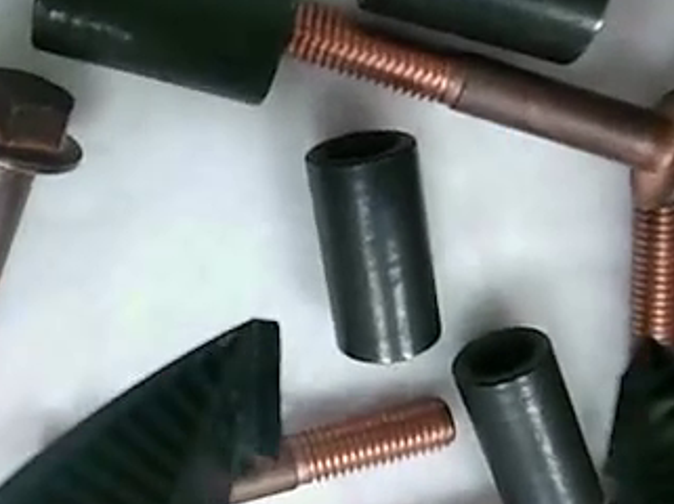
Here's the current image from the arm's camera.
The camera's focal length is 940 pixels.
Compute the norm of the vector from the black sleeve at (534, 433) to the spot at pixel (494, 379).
Best guess: 12 millimeters.
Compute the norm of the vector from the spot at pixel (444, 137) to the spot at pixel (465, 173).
Best guess: 7 millimeters.
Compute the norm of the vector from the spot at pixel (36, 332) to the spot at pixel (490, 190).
Best guess: 80 millimeters.
